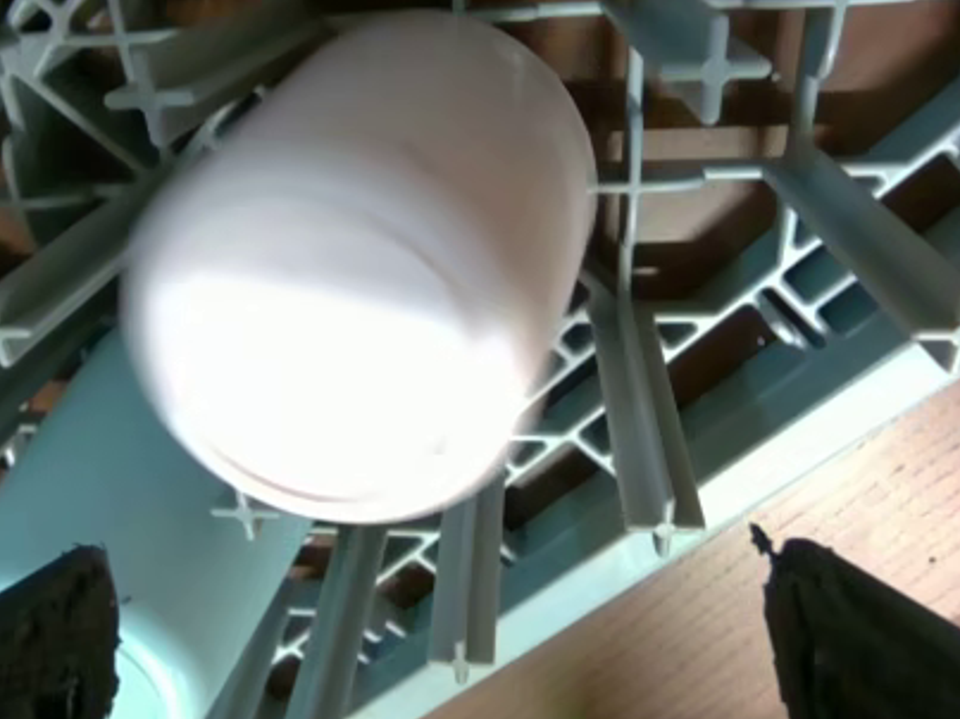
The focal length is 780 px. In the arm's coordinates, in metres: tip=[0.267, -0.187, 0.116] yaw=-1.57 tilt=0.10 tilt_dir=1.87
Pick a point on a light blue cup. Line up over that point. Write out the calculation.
Light blue cup: pixel (103, 486)
Where the gripper would land: (475, 246)
Error right in the picture ≈ -0.072 m
Error up in the picture ≈ -0.026 m
Picture right, in the arm's axes = (cos(yaw), sin(yaw)) = (cos(-1.57), sin(-1.57)) = (0.001, -1.000)
Picture up, in the arm's axes = (-sin(yaw), cos(yaw)) = (1.000, 0.001)
Move = error right * picture right + error up * picture up = -0.072 * (0.001, -1.000) + (-0.026) * (1.000, 0.001) = (-0.026, 0.072) m
Target = tip + move = (0.267, -0.187) + (-0.026, 0.072) = (0.241, -0.115) m
Distance to move = sqrt((-0.026)^2 + 0.072^2) = 0.077 m
Lined up before the move (within 0.02 m)? 0.077 >= 0.02, so no
